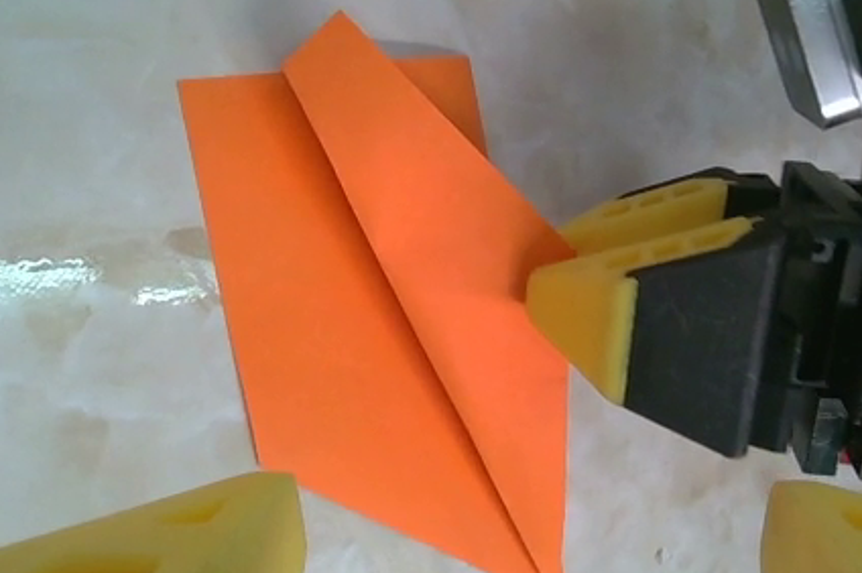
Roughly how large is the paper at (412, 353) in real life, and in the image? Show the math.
Real size ~ 16.3 cm
Edges: (341, 15), (455, 555)
Size in the image = sqrt((455 - 341)**2 + (555 - 15)**2) = 552 px
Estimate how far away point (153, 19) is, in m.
0.189
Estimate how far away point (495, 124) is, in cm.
26.2
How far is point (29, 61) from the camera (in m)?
0.171
